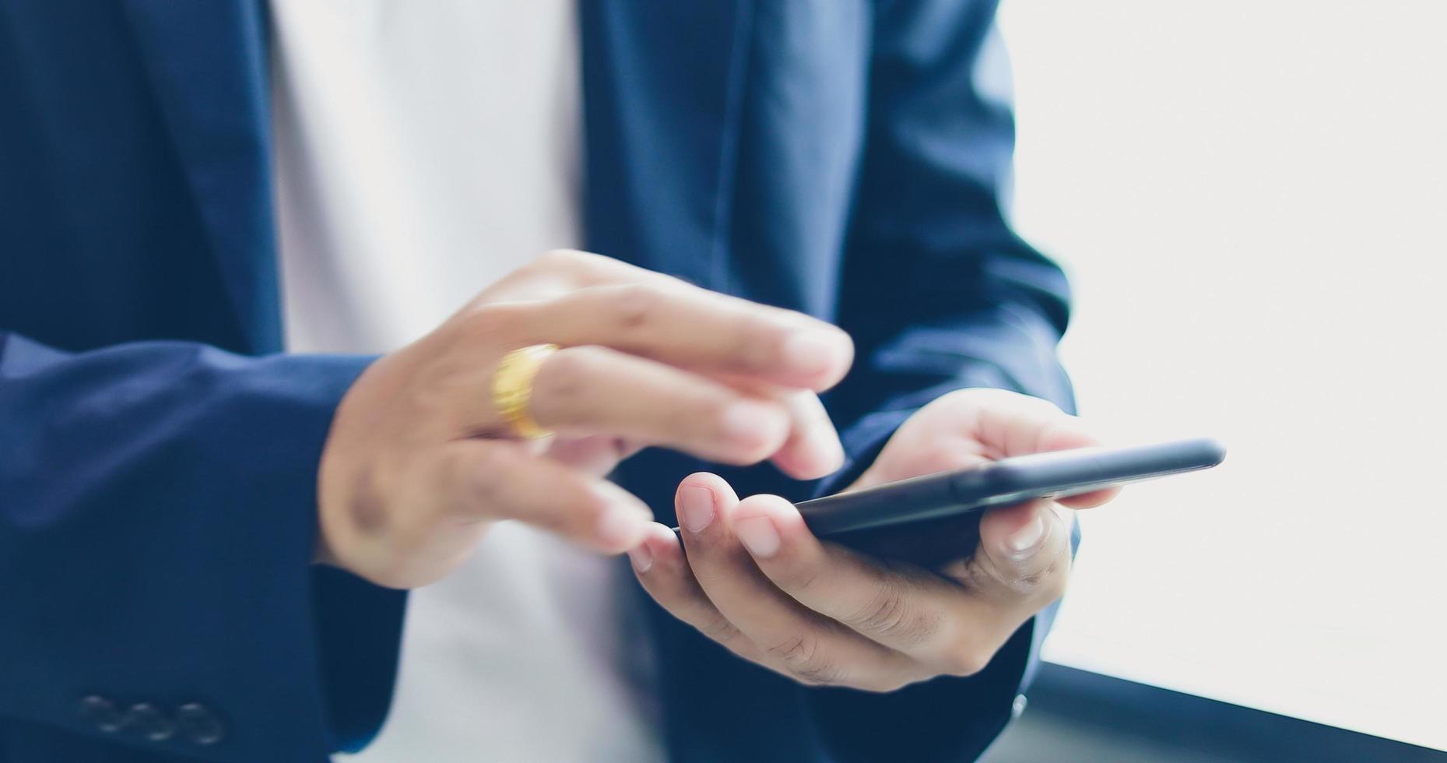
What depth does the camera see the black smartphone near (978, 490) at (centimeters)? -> Depth: 25.5 centimeters.
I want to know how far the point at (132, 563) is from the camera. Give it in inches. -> Estimated at 13.4 inches.
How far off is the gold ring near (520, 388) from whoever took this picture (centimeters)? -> That's 26.8 centimeters.
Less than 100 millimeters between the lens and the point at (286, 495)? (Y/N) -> N
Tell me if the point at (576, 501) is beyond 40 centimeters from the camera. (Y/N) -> N
